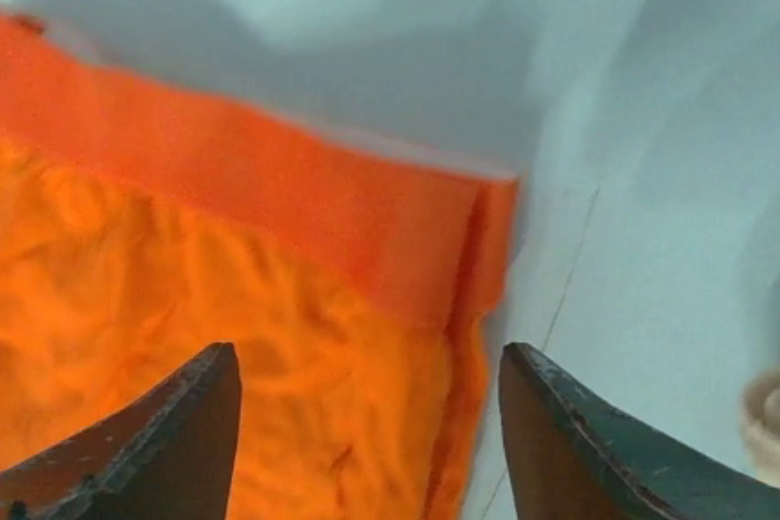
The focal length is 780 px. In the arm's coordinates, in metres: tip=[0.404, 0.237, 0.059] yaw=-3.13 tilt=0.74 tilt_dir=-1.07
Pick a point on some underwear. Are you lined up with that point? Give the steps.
Underwear: at (165, 225)
Where the gripper would land if lowered straight down: (420, 317)
Gap right in the picture ≈ -0.072 m
Gap up in the picture ≈ 0.015 m
Picture right, in the arm's axes = (cos(yaw), sin(yaw)) = (cos(-3.13), sin(-3.13)) = (-1.000, -0.012)
Picture up, in the arm's axes = (-sin(yaw), cos(yaw)) = (0.012, -1.000)
Move = gap right × picture right + gap up × picture up = -0.072 × (-1.000, -0.012) + 0.015 × (0.012, -1.000) = (0.072, -0.014) m
New position = tip + move = (0.404, 0.237) + (0.072, -0.014) = (0.476, 0.223) m
Distance to move = √(0.072² + (-0.014)²) = 0.073 m
Lined up (within 0.02 m)? 0.073 ≥ 0.02, so no
